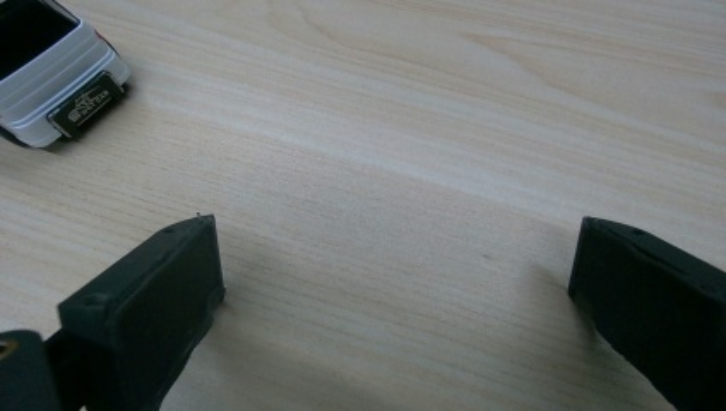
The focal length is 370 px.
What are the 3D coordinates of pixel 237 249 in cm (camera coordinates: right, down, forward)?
(-3.5, 1.2, 10.3)

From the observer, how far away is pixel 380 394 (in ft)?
0.284

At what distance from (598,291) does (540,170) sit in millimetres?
48

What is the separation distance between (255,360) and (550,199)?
93mm

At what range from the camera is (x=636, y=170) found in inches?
4.55

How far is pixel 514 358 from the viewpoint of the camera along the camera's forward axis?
0.090m

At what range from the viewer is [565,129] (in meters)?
0.123

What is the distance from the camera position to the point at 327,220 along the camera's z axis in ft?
0.353

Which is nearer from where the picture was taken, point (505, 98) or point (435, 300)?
point (435, 300)

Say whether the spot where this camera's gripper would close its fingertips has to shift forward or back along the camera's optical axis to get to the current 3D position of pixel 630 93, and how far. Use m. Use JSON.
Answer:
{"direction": "forward", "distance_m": 0.018}

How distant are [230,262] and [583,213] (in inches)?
4.01

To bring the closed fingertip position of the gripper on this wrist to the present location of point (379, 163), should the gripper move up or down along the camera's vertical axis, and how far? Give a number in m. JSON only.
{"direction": "up", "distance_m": 0.020}

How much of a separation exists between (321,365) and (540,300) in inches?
2.30

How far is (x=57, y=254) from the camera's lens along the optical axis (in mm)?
102

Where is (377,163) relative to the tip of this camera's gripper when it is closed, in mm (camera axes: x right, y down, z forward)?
(-4, -20, 4)

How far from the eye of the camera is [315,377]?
0.088 metres

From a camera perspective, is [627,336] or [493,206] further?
[493,206]

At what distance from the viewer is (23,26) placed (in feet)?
0.343

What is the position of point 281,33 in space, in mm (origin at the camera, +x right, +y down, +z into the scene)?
(-31, -67, 144)

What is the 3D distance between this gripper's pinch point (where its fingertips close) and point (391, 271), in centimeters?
1.6

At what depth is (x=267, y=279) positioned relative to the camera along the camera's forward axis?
0.099 meters

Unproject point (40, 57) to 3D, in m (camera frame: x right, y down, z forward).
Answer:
(-0.090, -0.041, 0.103)

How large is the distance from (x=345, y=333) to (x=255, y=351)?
0.073 feet

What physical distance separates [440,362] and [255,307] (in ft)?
0.158

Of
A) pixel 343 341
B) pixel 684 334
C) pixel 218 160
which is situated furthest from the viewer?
pixel 218 160

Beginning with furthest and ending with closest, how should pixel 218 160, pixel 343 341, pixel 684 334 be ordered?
1. pixel 218 160
2. pixel 343 341
3. pixel 684 334

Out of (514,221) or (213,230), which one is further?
(514,221)
